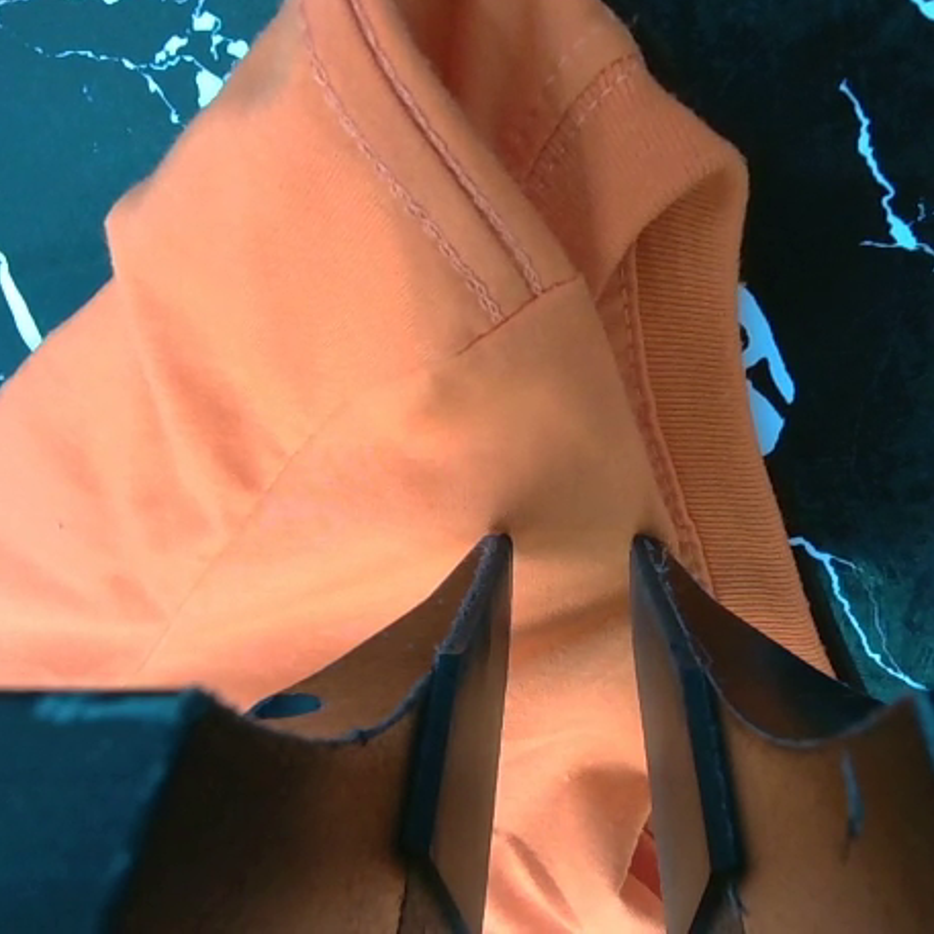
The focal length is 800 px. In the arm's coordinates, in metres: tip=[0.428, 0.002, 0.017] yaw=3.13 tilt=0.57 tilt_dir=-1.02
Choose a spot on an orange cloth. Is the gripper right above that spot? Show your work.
Orange cloth: at (417, 305)
Spot straight below the gripper: (568, 556)
Error right in the picture ≈ -0.021 m
Error up in the picture ≈ 0.049 m
Picture right, in the arm's axes = (cos(yaw), sin(yaw)) = (cos(3.13), sin(3.13)) = (-1.000, 0.012)
Picture up, in the arm's axes = (-sin(yaw), cos(yaw)) = (-0.012, -1.000)
Move = error right × picture right + error up × picture up = -0.021 × (-1.000, 0.012) + 0.049 × (-0.012, -1.000) = (0.020, -0.049) m
New position = tip + move = (0.428, 0.002) + (0.020, -0.049) = (0.448, -0.047) m
Length of the move = √(0.020² + (-0.049)²) = 0.053 m
Lined up (within 0.02 m)? 0.053 ≥ 0.02, so no
